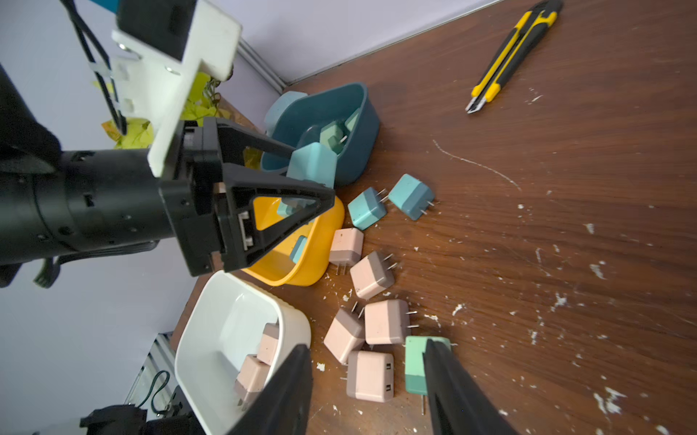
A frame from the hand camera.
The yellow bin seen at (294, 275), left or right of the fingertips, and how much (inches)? Best guess: 3.5 in to the left.
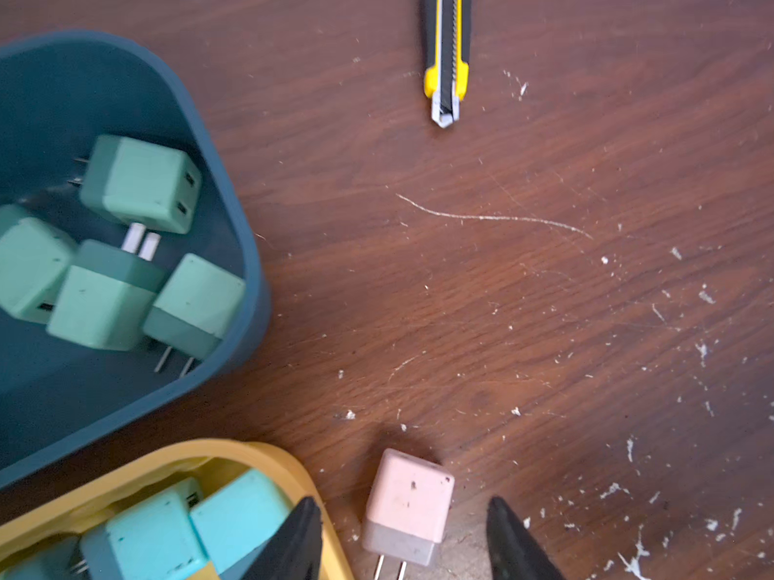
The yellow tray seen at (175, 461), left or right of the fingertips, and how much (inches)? Best guess: 3.4 in to the left.
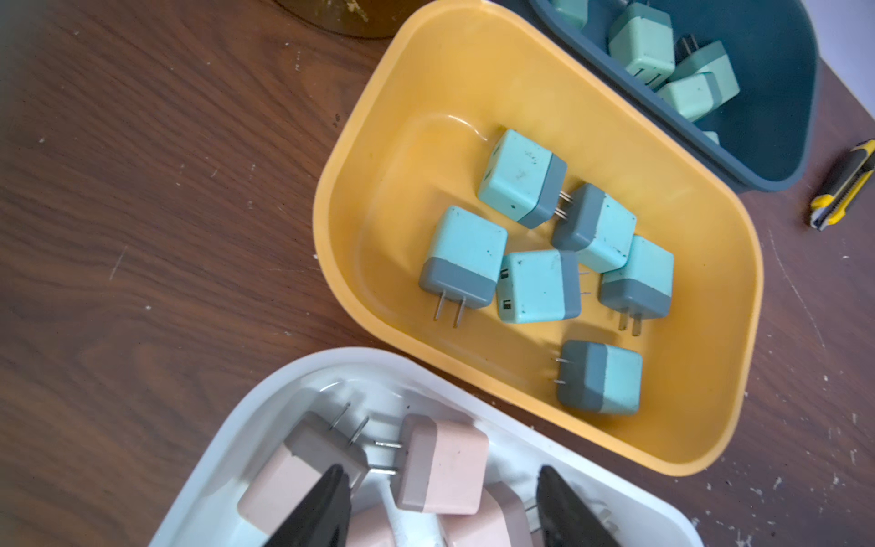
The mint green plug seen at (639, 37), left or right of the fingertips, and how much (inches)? Best guess: 6.0 in to the right.
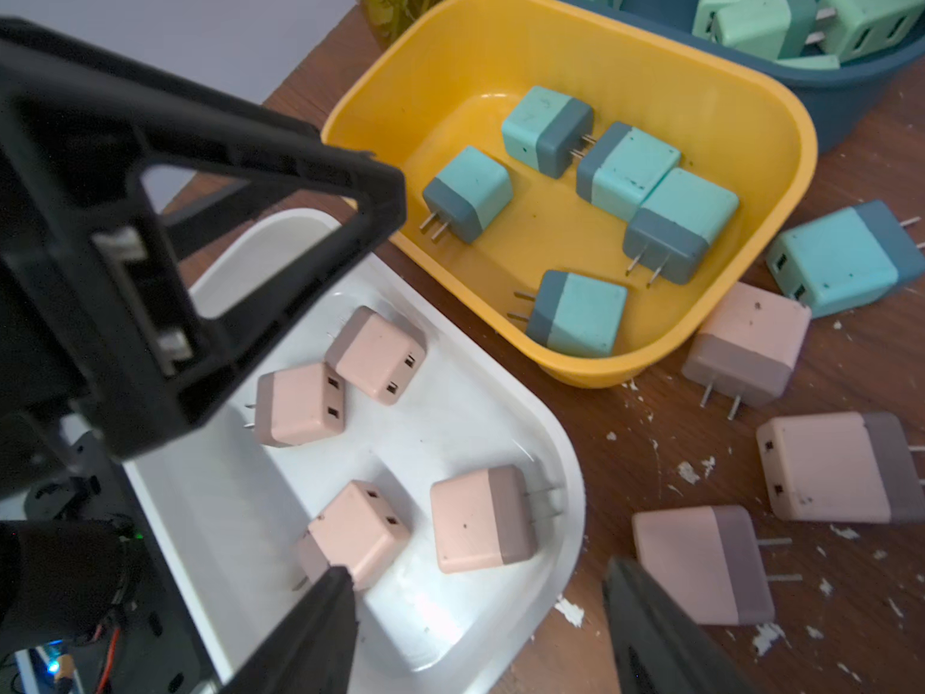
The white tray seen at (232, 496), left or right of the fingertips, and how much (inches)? Best guess: 5.6 in to the left.
